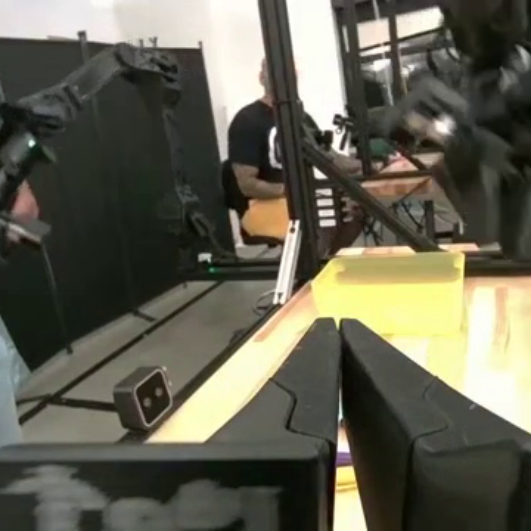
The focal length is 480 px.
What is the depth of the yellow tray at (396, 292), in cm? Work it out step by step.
Real size ≈ 17.7 cm
Edges: (313, 294), (462, 294)
Size in pixels = 462 − 313 = 149 px
Distance = focal length × real size ÷ size in pixels = 480 × 17.7 ÷ 149 = 57.0 cm
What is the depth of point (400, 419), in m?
0.065
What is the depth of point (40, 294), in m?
2.391
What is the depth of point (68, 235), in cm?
253.0
